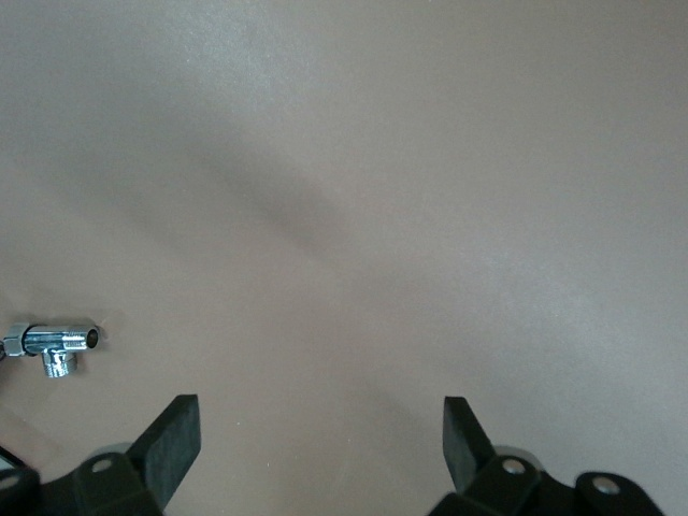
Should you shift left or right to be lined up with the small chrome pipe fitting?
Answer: left
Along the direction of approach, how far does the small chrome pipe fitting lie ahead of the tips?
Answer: 133mm
